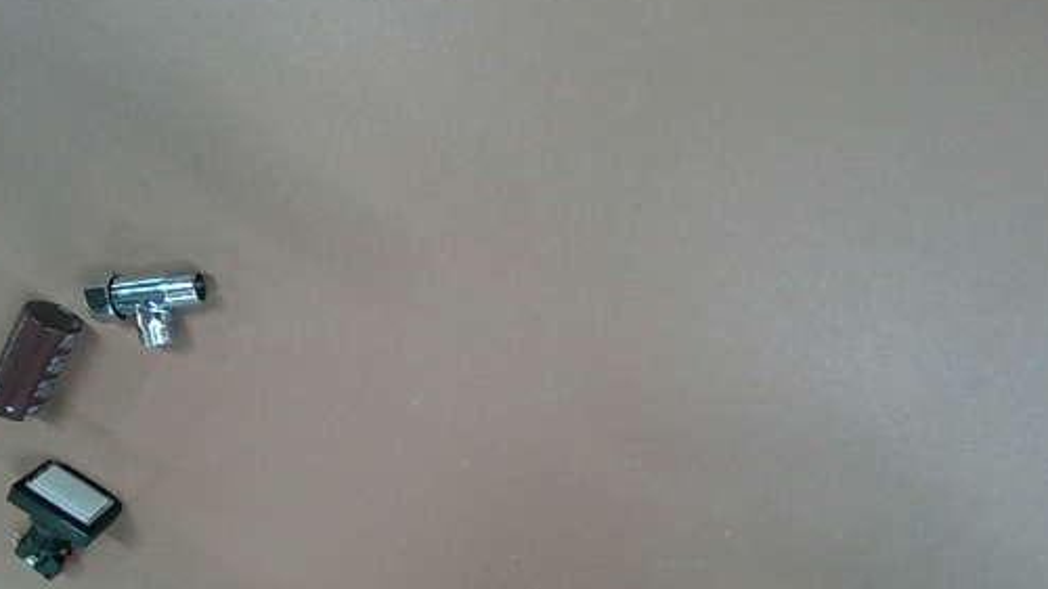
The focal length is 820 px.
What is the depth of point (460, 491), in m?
0.447
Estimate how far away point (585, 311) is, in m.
0.418
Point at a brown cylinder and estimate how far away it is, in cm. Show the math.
Pixel: (42, 338)
Endpoints: (4, 416), (58, 307)
Span in pixels = sqrt((58 - 4)**2 + (416 - 307)**2) = 122 px
True span ~ 6.6 cm
Distance = focal length * true span / span in pixels = 820 * 6.6 / 122 = 44.4 cm
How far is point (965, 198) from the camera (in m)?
0.389
